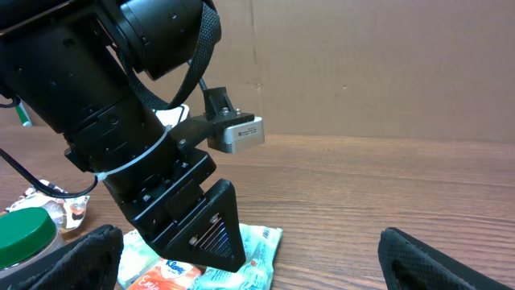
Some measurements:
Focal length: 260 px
remaining stroke from the jaw tips to the orange snack bag at (172, 275) - 0.12m.
the jar at (30, 238) along-axis offset from the fingertips - 0.12m.
gripper aim correction toward the orange snack bag at (172, 275) - Left: 0.09m, down: 0.16m.
